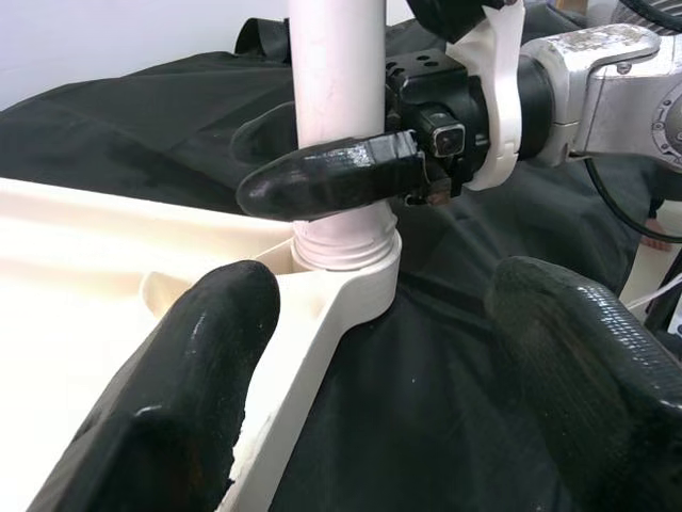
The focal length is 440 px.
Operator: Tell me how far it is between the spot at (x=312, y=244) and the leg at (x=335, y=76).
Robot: I'd say 72 mm.
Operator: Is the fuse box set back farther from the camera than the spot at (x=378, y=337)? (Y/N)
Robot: I can't spot any fuse box.
